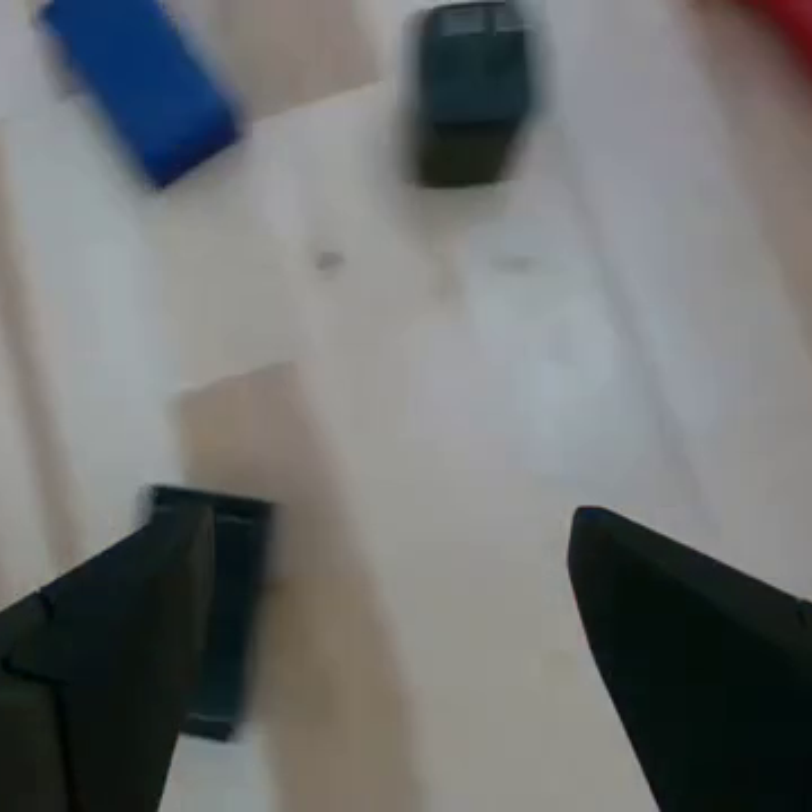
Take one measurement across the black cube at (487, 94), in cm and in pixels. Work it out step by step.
Physical size ≈ 2.9 cm
Opposite edges: (411, 94), (533, 94)
Size in the image = 533 - 411 = 122 px
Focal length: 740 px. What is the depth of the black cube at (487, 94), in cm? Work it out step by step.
Depth = focal length * physical size / size in the image = 740 * 2.9 / 122 = 17.6 cm
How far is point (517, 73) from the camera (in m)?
0.173
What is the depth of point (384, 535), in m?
0.200
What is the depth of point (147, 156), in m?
0.202
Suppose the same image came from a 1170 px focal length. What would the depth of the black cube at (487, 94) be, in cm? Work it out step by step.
Depth = focal length * physical size / size in the image = 1170 * 2.9 / 122 = 27.8 cm
